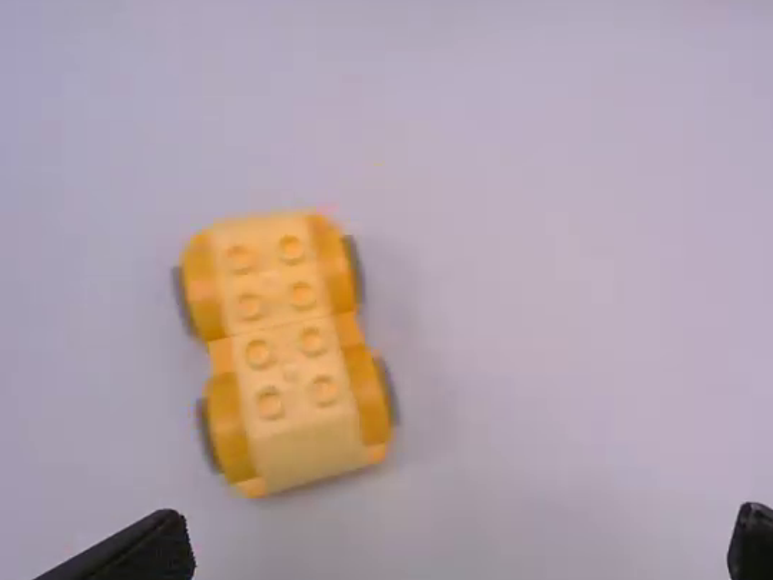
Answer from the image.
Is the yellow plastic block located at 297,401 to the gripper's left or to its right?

left

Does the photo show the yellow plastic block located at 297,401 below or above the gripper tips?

above

